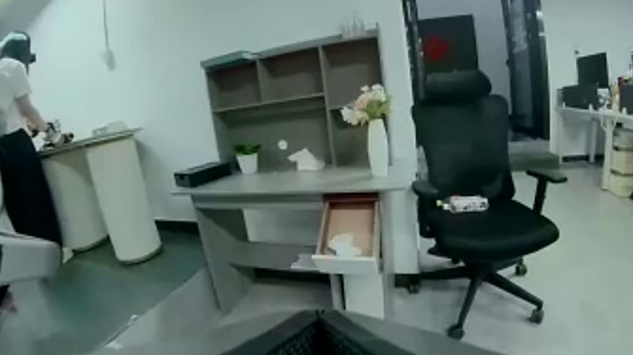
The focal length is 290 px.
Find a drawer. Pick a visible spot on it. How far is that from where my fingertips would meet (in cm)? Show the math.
Where the fingertips would meet: pixel (307, 304), depth ≈ 10.7 cm
Drawer: pixel (346, 216), depth ≈ 103.5 cm
Forward = object depth - fingertip depth = 103.5 - 10.7 = 92.8 cm
Right of the fingertips ≈ 8.5 cm
Down from the fingertips ≈ 11.6 cm
Total distance = √(forward² + right² + down²) = √(92.8² + 8.5² + 11.6²) = 93.9 cm
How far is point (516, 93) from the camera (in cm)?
348.2
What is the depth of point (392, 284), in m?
1.275
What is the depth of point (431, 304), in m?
1.287
